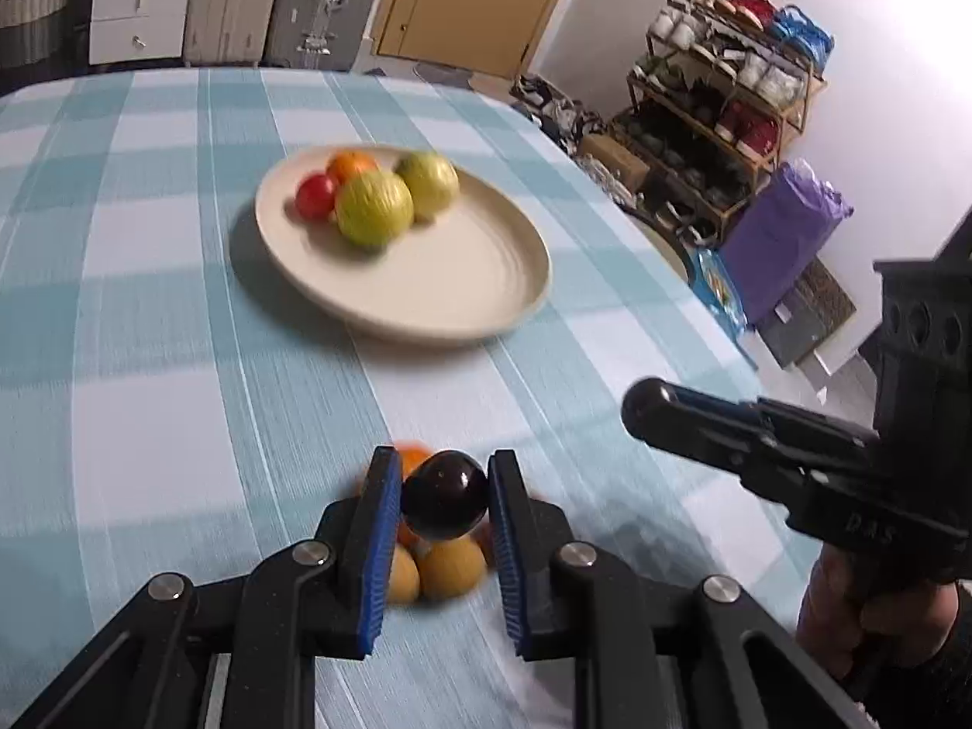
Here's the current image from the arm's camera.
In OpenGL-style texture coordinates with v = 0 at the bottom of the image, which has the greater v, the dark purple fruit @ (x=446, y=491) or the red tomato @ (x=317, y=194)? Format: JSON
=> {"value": "the red tomato"}
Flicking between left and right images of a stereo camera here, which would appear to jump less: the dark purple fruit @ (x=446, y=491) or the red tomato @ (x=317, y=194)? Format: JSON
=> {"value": "the red tomato"}
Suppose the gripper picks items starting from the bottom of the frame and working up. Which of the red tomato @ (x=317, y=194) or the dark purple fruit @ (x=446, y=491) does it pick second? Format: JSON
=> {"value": "the red tomato"}
